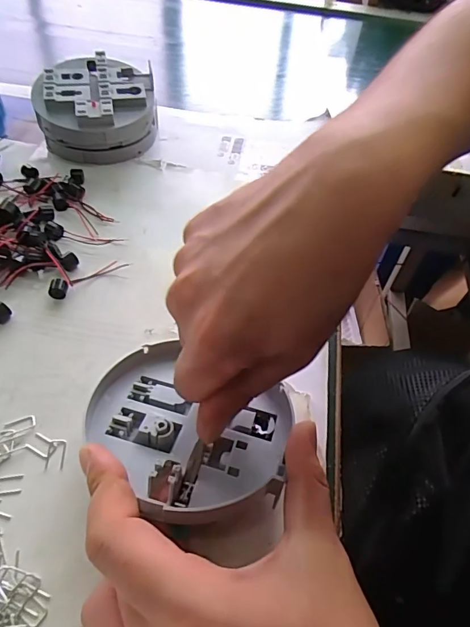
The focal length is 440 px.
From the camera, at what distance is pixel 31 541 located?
209 mm

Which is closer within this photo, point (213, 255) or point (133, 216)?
point (213, 255)

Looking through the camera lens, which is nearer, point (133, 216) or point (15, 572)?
point (15, 572)

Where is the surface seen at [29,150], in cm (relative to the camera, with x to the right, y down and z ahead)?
(-19.0, -15.0, 40.2)

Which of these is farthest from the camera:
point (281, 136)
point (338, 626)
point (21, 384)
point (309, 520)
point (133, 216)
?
point (281, 136)

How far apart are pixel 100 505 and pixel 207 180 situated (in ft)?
0.998

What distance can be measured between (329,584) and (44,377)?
19.2cm

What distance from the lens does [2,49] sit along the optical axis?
0.936m

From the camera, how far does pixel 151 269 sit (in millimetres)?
325

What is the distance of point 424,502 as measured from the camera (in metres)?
0.325

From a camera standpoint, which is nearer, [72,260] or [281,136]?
[72,260]

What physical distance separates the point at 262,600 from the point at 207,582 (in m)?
0.020

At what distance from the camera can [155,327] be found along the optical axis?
0.292m

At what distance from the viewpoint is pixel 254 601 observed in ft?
0.471

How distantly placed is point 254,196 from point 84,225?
0.203 metres

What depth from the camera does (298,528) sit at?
18.0 centimetres

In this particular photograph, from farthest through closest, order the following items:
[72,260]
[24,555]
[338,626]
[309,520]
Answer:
[72,260], [24,555], [309,520], [338,626]

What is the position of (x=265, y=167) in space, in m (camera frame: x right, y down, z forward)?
(0.029, -0.139, 0.415)

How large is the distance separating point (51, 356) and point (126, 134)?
20.9 centimetres

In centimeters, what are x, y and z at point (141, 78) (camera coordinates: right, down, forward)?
(-8.5, -21.3, 39.5)

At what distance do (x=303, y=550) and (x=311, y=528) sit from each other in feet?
0.035

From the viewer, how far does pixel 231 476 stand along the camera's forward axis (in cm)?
20.9

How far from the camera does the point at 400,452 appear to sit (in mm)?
344
